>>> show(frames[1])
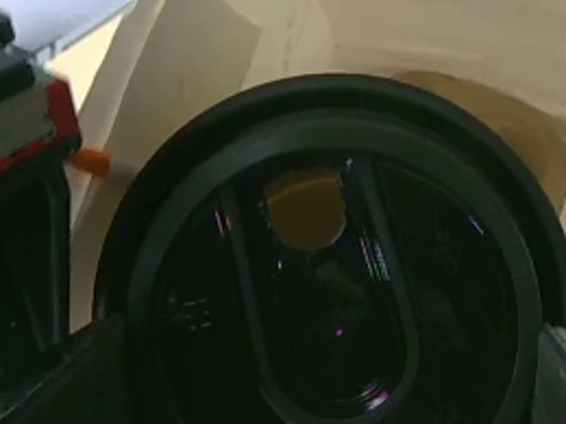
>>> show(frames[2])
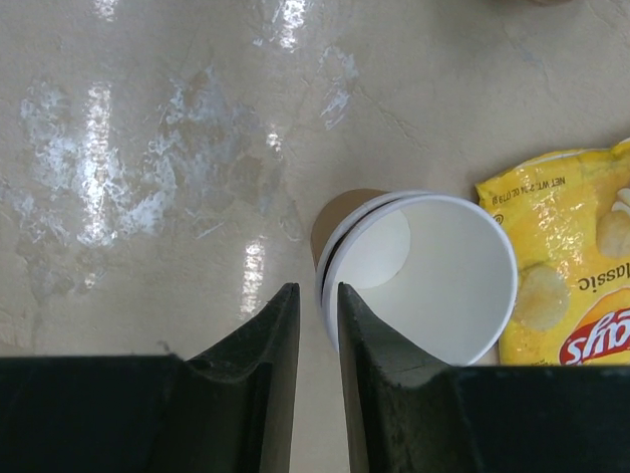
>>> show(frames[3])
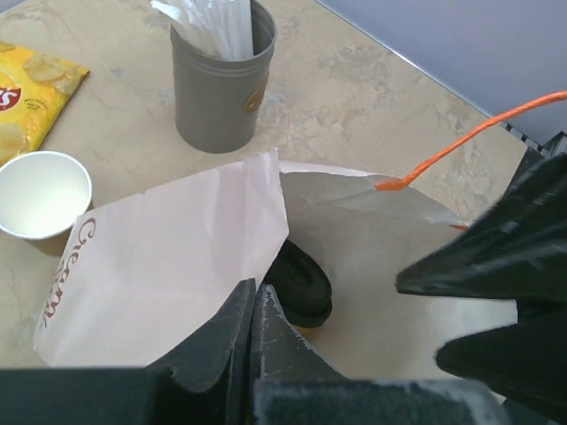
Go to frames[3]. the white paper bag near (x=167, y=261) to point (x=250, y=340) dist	0.11 meters
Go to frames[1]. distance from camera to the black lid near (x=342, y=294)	0.15 meters
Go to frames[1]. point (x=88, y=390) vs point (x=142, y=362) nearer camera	Point (x=88, y=390)
